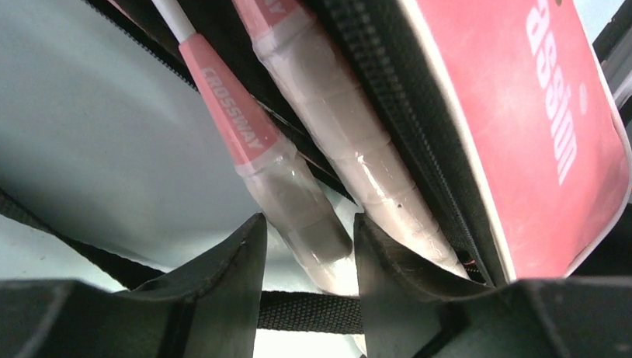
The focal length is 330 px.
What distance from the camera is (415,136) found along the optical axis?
0.099m

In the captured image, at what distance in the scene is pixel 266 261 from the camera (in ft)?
0.516

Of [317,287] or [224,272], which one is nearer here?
[224,272]

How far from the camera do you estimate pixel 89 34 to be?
112 mm

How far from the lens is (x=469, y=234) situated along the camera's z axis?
0.397ft

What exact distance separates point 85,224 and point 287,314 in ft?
0.293

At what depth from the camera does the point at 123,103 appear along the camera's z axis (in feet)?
0.396

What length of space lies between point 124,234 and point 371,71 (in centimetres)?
11.3

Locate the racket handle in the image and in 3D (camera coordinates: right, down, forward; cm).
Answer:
(296, 203), at (-0.7, 0.9, 12.3)

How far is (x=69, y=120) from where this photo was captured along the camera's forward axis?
0.116 meters

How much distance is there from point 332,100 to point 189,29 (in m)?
0.051

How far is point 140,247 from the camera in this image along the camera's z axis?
0.136 m

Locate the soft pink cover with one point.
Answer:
(541,109)

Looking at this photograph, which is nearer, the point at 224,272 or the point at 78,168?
the point at 224,272

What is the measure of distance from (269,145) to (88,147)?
0.067m

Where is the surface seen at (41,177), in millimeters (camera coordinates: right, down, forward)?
(-98, -1, 118)

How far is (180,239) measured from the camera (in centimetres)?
14.1

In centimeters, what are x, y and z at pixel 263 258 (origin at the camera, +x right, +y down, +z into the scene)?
(-2.1, 3.2, 13.6)

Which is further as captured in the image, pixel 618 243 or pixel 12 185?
pixel 618 243
